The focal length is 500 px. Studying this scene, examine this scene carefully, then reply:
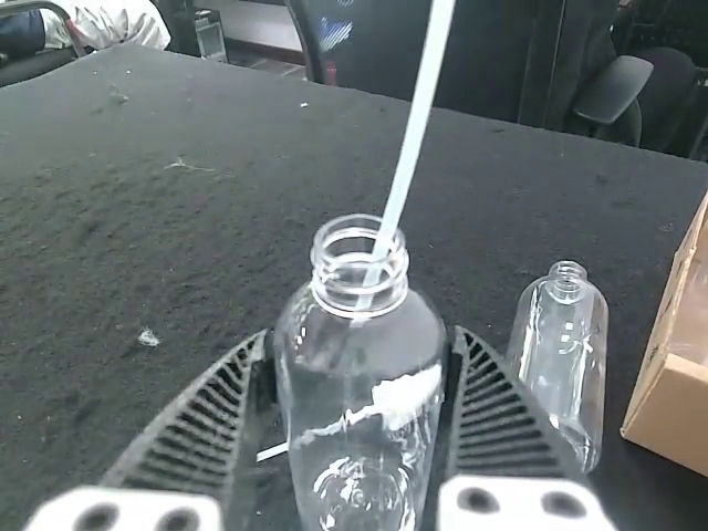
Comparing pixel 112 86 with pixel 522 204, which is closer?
pixel 522 204

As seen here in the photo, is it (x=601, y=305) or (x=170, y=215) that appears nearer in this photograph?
(x=601, y=305)

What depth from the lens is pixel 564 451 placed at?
0.296 ft

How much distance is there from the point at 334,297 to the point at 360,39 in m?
0.90

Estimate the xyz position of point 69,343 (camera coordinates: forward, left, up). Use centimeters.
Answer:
(29.8, 16.5, -4.9)

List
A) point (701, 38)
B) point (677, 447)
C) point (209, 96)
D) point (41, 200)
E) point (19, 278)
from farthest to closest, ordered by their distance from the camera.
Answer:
point (701, 38)
point (209, 96)
point (41, 200)
point (19, 278)
point (677, 447)

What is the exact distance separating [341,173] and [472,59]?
49.9cm

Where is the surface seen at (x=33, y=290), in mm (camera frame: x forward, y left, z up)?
(334, 209, -20)

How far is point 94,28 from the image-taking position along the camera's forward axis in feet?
5.02

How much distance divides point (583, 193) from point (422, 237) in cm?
13.2

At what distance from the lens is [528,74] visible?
0.77 metres

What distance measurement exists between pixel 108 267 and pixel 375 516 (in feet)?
0.92

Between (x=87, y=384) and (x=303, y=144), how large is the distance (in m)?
0.28

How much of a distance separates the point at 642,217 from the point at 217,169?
0.34 meters

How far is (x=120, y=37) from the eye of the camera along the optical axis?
5.196 ft

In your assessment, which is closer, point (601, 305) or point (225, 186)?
point (601, 305)

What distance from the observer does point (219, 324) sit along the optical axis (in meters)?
0.30

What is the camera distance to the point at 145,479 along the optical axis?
0.09 m

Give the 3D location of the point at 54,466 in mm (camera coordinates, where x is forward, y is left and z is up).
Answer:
(239, 140, -98)

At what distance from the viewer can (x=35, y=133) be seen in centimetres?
51.3

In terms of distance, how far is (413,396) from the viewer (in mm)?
115

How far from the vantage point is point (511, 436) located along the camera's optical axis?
95 millimetres

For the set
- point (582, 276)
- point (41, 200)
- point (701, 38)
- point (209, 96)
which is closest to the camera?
point (582, 276)
